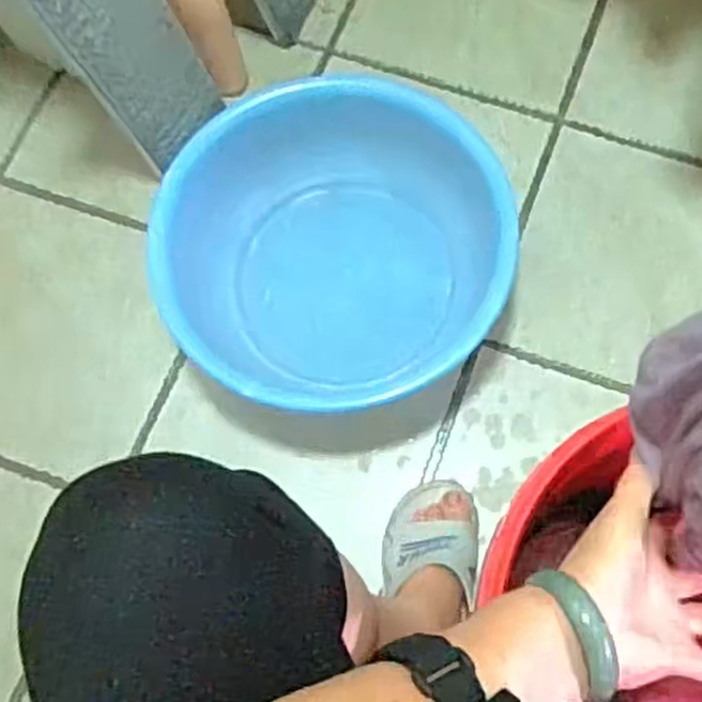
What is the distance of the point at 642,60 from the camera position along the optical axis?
3.181ft

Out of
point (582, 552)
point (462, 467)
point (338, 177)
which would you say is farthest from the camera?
point (338, 177)

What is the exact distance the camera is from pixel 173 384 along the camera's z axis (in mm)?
879

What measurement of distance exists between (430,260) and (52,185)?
18.25 inches

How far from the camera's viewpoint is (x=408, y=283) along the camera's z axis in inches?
36.11

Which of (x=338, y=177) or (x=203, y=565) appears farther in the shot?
(x=338, y=177)

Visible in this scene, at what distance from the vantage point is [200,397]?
87.3 cm

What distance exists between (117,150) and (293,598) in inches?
29.08

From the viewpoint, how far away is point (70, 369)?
93.0 centimetres

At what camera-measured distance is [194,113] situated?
3.118ft

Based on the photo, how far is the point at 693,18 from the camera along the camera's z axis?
98.0cm

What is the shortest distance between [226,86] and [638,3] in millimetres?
523

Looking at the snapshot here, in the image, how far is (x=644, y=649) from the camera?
1.236 ft

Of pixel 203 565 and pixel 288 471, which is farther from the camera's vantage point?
pixel 288 471

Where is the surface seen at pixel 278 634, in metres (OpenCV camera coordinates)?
(-0.038, 0.154, 0.430)

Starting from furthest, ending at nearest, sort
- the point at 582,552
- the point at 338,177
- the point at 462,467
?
1. the point at 338,177
2. the point at 462,467
3. the point at 582,552

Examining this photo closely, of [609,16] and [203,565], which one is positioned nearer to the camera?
[203,565]

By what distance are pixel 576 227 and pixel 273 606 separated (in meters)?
0.624

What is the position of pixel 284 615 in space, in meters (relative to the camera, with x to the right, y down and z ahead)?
(-0.036, 0.145, 0.435)

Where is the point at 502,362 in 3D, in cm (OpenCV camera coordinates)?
(16.6, 1.3, 85.6)

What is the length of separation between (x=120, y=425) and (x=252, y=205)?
0.282 m

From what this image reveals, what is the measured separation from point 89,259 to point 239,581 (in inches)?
24.09

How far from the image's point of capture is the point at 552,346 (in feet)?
2.815
